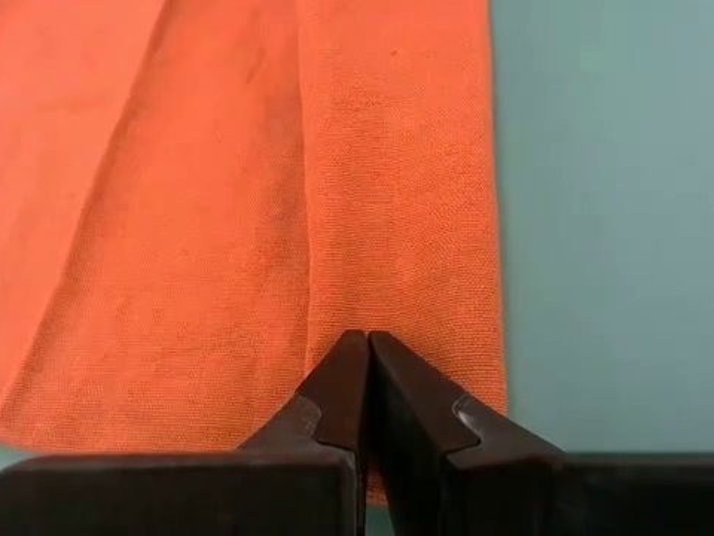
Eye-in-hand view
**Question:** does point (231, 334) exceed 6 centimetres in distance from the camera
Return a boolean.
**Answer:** true

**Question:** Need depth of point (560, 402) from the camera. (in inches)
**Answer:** around 4.2 inches

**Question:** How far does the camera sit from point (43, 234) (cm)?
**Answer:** around 14.5 centimetres

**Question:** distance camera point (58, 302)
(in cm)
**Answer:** around 13.2 centimetres

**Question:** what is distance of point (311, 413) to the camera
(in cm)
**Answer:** around 6.7 centimetres

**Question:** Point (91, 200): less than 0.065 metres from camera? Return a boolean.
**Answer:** false

